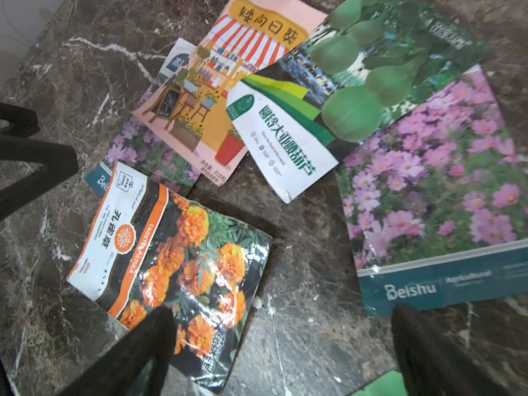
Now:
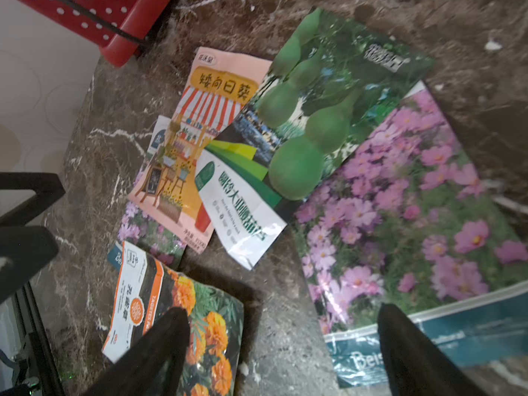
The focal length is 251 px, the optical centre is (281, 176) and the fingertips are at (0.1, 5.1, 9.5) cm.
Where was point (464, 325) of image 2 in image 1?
[492, 265]
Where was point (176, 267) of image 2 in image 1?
[185, 197]
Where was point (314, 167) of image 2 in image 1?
[373, 116]
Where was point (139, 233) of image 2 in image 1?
[136, 157]
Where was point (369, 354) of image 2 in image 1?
[401, 288]
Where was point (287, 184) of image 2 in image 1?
[343, 127]
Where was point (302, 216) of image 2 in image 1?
[348, 161]
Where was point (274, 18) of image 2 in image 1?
out of view
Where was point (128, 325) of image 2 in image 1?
[109, 253]
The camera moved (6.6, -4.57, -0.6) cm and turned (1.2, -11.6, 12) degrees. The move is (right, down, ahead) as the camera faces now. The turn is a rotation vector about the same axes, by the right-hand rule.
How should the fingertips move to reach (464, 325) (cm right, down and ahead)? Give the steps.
Match in image 1: (492, 265)
Lens distortion: small
Corrected for the turn = (492, 265) rotated by (-1.2, 11.6, -12) degrees = (620, 230)
Shift in x = 620 - 464 = 156 px
Pixels from centre = 620 - 281 = 339 px
Depth = (focal length · move right - pixels from centre · move ahead) / shift = (251 · 6.6 - 339 · (-0.6)) / 156 = (1656.6 - (-203.4)) / 156 = 1860 / 156 = 11.9 cm
Right of the camera ≈ 8.7 cm
Down from the camera ≈ 6.6 cm
From the fingertips = (right, down, depth) - fingertips = (8.7, 6.6, 11.9) - (0.1, 5.1, 9.5) = (8.6, 1.5, 2.4) cm
Is that point where the fingertips would close? no
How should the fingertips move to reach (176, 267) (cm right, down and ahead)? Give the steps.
Match in image 1: (185, 197)
Lens distortion: small
Corrected for the turn = (185, 197) rotated by (-1.2, 11.6, -12) degrees = (246, 214)
Shift in x = 246 - 176 = 70 px
Pixels from centre = 246 - 281 = -35 px
Depth = (focal length · move right - pixels from centre · move ahead) / shift = (251 · 6.6 - (-35) · (-0.6)) / 70 = (1656.6 - 21) / 70 = 1635.6 / 70 = 23.4 cm
Right of the camera ≈ -9.9 cm
Down from the camera ≈ 8.0 cm
From the fingertips = (right, down, depth) - fingertips = (-9.9, 8.0, 23.4) - (0.1, 5.1, 9.5) = (-10.0, 2.9, 13.9) cm
Is that point where the fingertips would close? no
